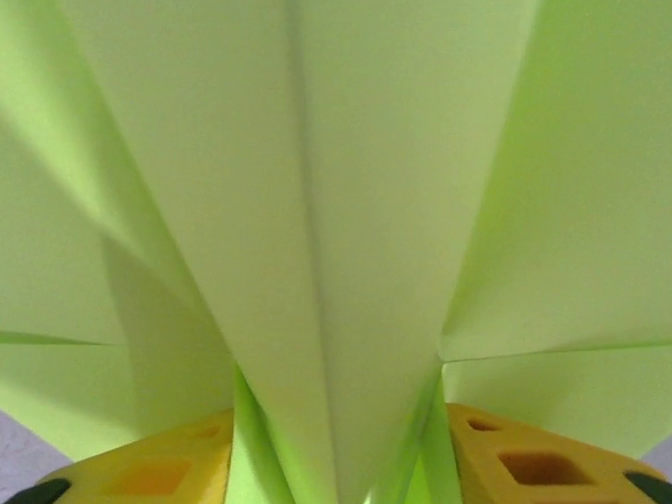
Input: Estimate how far from the lens the surface at [256, 400] is. In mm, please.
Output: 86 millimeters.
Input: How much distance lies between the surface at [540, 380] and the surface at [549, 177], point to point, in mm?
Output: 39 millimeters.
Input: What's the z-distance of the surface at [549, 177] from the camera, in mm?
Output: 71 millimeters.
Input: Between the surface at [540, 380] and the surface at [106, 53], which is at greater depth?
Output: The surface at [540, 380].
Input: Tell me how far it is between the surface at [256, 400] and the surface at [495, 89]. In mm, please.
Output: 68 millimeters.
